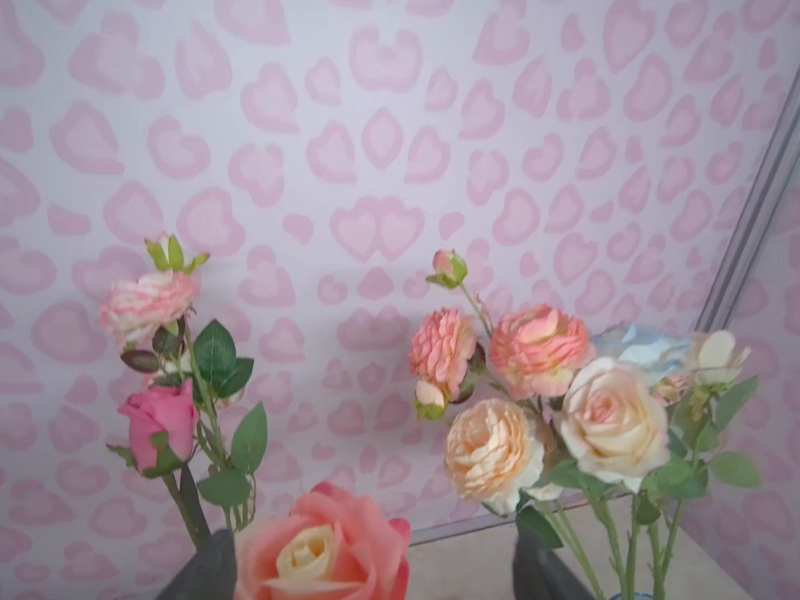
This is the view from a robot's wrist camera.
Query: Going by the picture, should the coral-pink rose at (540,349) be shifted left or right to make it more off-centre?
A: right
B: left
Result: A
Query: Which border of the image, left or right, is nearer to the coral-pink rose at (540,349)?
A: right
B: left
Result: A
